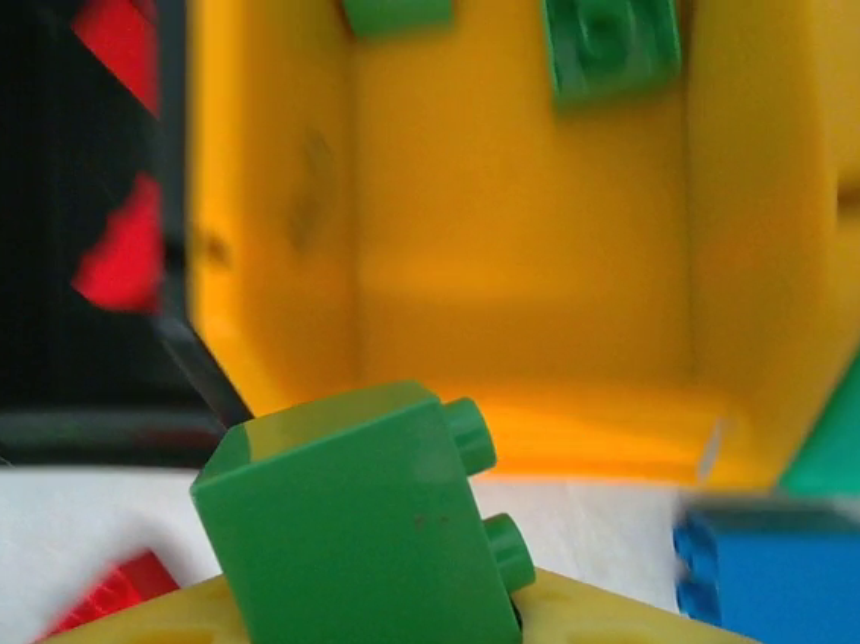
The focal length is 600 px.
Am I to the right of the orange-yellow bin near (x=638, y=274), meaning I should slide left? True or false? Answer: False.
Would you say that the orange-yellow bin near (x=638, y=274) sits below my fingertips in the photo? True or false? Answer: False.
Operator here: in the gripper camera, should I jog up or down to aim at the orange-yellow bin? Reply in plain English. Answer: Move the hand up.
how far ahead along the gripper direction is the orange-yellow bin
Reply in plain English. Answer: About 9.6 centimeters along the axis.
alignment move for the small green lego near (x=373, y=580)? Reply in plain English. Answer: Jog 0.2 centimeters to the left and 2.3 centimeters up.
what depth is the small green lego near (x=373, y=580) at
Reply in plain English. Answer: Approximately 6.5 centimeters.
